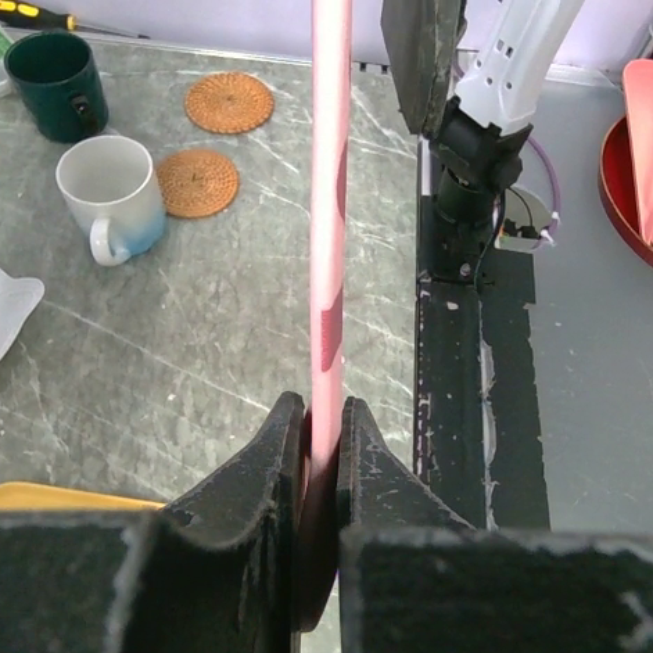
How wide should I open the fingers to get around the white mug? Give it in metres. Number only.
Answer: 0.082
Before I go further, how long is the white mug? Give it in metres. Number only.
Answer: 0.118
Is the yellow tray nearer to the camera than the white mug, or the other way round?
Answer: yellow tray
If you measured straight from the white mug at (104, 176) to the yellow tray at (15, 495) with a ruler, what would you get? Give it in metres. Number only.
Answer: 0.308
